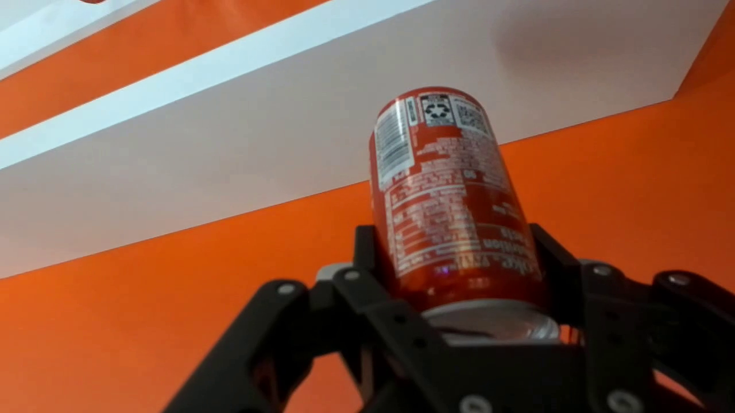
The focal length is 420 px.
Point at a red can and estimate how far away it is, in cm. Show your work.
Pixel: (441, 190)
Edges: (381, 246), (520, 203)
Size in the image = √((520 - 381)² + (246 - 203)²) = 145 px
Actual size ≈ 5.2 cm
Distance = focal length × actual size / size in the image = 420 × 5.2 / 145 = 15.1 cm
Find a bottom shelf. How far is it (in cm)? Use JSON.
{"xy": [229, 154], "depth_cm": 32.9}
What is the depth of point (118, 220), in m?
0.432
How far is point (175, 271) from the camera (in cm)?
47.8
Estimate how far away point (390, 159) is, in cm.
16.4
